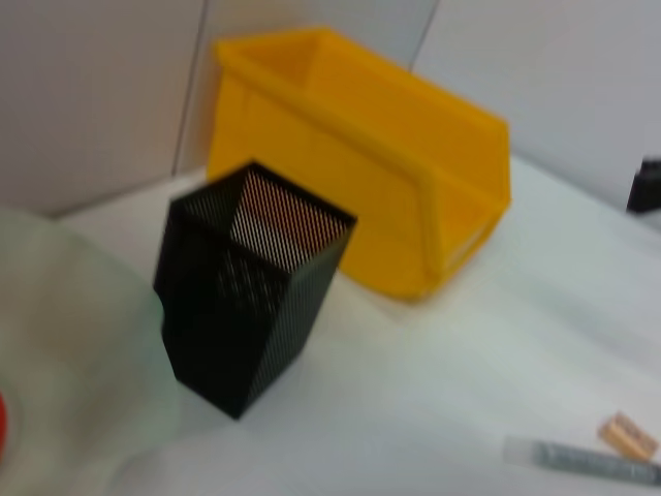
1. Which would the camera see as farther away: the trash can at pixel (362, 156) or the pen holder at pixel (248, 300)?
trash can
2. open gripper how much for the eraser at pixel (628, 436), in inches? Digits only.
0.9
3. Depth to the eraser at pixel (628, 436), please. (Unit: inches) Digits only.
16.2
